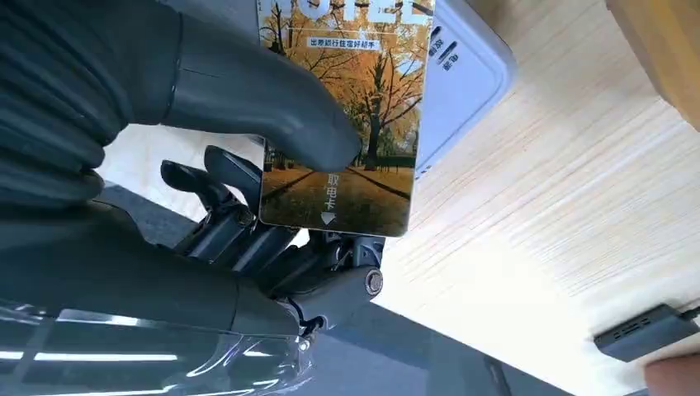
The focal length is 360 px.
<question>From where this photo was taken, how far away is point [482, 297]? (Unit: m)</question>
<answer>It's about 0.262m away.</answer>
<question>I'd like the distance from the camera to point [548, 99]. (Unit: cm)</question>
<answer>17.2cm from the camera.</answer>
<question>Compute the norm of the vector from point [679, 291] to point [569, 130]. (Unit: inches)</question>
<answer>About 7.3in, straight-line.</answer>
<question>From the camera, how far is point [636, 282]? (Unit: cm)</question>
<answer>25.8cm or so.</answer>
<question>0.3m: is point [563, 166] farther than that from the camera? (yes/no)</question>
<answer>No.</answer>
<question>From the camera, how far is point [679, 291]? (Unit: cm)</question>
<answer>Depth: 26.4cm.</answer>
